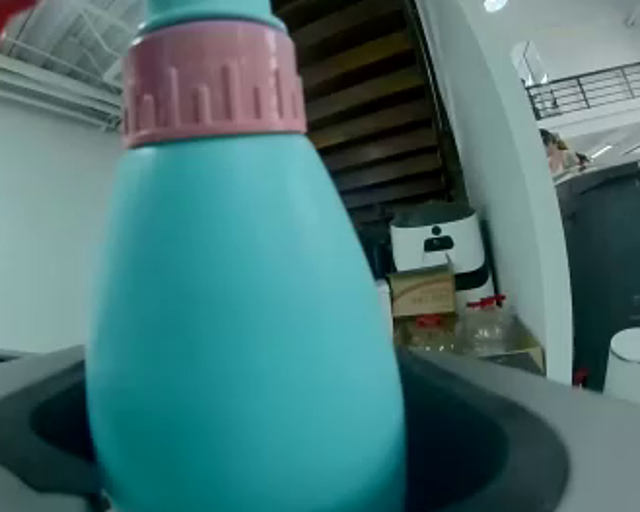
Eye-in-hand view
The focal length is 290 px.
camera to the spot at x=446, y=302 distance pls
Approximately 1.412 m.

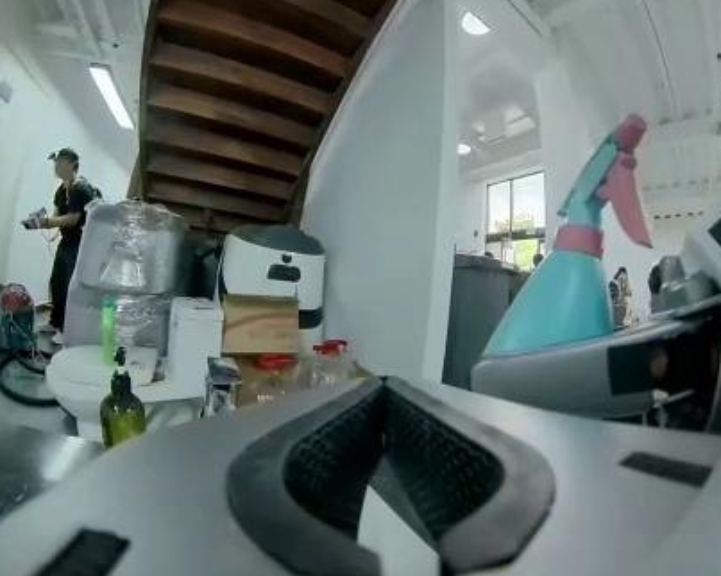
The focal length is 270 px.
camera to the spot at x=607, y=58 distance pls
Approximately 1.042 m.

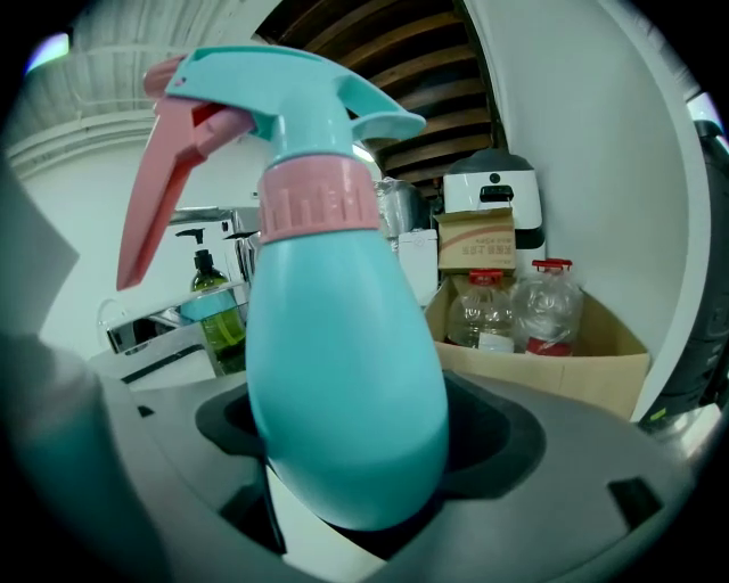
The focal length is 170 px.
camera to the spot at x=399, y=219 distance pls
Approximately 1.101 m.

